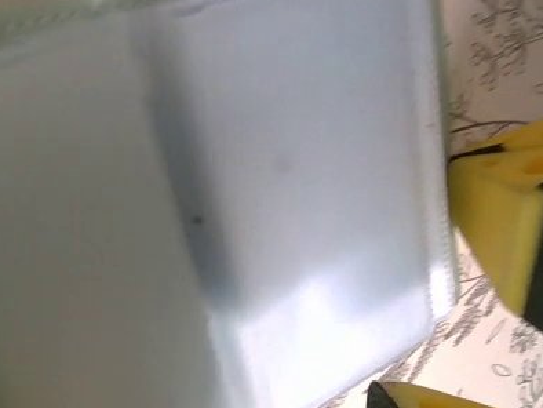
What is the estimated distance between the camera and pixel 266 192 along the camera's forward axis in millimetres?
110

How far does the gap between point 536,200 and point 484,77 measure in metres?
0.05

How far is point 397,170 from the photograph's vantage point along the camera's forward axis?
0.13 metres

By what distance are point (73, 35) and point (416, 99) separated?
0.263 ft

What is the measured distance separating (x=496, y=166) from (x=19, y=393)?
115 millimetres

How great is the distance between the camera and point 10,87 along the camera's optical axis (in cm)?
8.1

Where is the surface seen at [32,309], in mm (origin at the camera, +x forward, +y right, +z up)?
(89, -41, -18)

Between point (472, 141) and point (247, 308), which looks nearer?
point (247, 308)

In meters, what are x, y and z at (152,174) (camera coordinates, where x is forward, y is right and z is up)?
(0.096, -0.022, 0.005)

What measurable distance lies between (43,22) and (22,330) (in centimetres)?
5.1

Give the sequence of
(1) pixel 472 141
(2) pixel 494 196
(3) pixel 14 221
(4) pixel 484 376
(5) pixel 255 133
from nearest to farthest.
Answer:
(3) pixel 14 221 < (5) pixel 255 133 < (2) pixel 494 196 < (1) pixel 472 141 < (4) pixel 484 376

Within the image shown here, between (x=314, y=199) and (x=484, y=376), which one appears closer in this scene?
(x=314, y=199)

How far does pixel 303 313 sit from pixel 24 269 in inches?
2.45

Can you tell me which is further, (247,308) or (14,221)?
(247,308)

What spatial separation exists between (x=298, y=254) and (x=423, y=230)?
4.1 cm

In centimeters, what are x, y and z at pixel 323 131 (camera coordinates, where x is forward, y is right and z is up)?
(11.6, 1.1, 1.5)

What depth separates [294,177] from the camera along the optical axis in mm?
114

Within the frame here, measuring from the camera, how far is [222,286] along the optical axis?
10.9 centimetres

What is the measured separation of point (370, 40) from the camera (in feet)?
0.39

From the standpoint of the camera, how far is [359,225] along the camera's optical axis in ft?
0.42

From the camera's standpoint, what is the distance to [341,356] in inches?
5.21

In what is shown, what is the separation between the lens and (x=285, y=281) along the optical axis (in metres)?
0.12

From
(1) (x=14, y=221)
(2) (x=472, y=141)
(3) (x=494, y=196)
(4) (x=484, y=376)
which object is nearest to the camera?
(1) (x=14, y=221)
